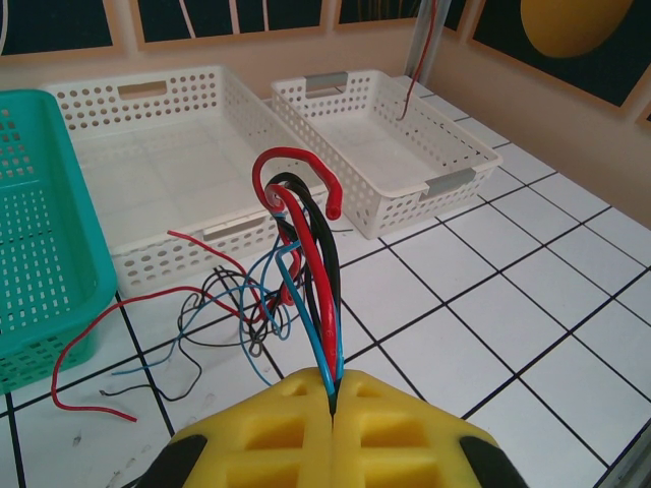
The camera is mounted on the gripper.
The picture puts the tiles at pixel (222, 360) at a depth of 14.5 inches.
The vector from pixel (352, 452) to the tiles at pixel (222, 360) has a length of 13.1 inches.
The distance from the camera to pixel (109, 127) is 22.8 inches.
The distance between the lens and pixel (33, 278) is 15.8 inches.
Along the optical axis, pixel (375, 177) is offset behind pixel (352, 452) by 21.2 inches.
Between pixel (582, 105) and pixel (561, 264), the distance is 13.2 inches.
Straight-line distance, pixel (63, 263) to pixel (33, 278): 1.2 inches.
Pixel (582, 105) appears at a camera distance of 26.7 inches.
